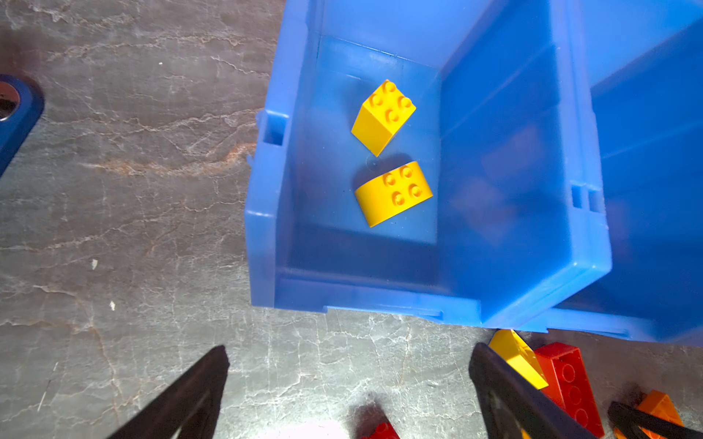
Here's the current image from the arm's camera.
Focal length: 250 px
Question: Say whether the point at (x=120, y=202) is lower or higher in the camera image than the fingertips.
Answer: Higher

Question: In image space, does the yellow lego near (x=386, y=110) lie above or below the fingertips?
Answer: Above

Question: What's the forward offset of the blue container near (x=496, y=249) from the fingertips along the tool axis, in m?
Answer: 0.067 m

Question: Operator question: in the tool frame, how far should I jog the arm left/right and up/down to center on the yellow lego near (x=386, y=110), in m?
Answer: Right 0.031 m; up 0.072 m

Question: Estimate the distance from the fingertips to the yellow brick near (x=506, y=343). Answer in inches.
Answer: 6.9 in

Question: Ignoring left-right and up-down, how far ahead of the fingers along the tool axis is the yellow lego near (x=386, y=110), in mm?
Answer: 139 mm

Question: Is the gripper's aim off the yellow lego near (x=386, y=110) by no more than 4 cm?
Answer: No

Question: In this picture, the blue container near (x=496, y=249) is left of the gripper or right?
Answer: Right

